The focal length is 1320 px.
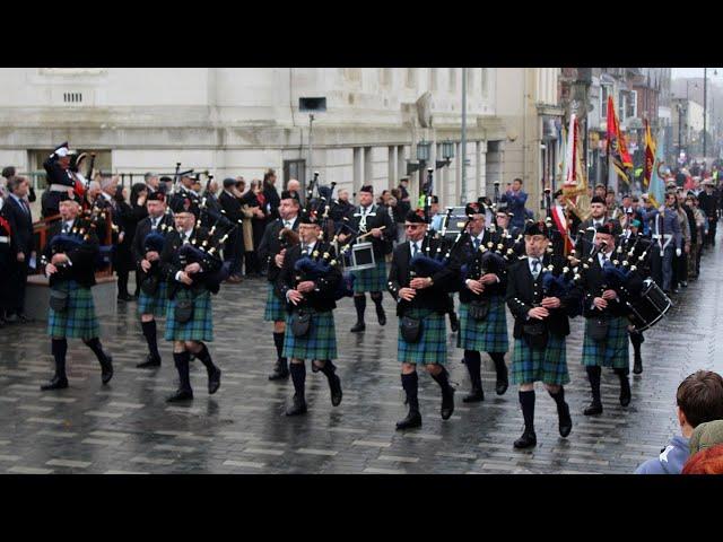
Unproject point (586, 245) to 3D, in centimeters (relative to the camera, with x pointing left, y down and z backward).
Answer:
(-201, -23, -1178)

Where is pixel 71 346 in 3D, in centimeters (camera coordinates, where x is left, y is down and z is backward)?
(296, 77, -1352)

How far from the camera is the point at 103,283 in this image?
15555 millimetres

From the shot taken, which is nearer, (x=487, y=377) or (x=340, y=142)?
(x=487, y=377)

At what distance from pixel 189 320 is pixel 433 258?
2077 millimetres

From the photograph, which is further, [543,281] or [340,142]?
[340,142]

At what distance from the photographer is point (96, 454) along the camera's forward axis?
8930 mm

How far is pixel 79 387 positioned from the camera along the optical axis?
11266mm

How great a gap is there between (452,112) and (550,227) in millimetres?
27109

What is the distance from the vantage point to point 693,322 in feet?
54.4

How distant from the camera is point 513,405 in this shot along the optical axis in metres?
10.9

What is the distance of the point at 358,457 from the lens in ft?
29.4

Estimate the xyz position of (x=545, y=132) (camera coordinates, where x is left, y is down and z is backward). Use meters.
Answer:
(-6.88, -5.19, -49.62)

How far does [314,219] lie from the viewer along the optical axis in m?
11.8

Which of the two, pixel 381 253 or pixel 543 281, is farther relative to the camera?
pixel 381 253

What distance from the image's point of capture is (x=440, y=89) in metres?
37.0

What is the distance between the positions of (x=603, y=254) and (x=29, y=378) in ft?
16.7

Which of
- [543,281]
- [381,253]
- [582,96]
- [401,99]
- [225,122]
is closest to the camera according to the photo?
[543,281]

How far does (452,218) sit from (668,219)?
747 centimetres

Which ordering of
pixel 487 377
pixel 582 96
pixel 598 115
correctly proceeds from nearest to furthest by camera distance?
pixel 487 377
pixel 582 96
pixel 598 115

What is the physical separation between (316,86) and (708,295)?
28.3 feet

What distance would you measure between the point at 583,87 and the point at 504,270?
1404 inches

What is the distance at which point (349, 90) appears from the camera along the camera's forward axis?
90.8 feet
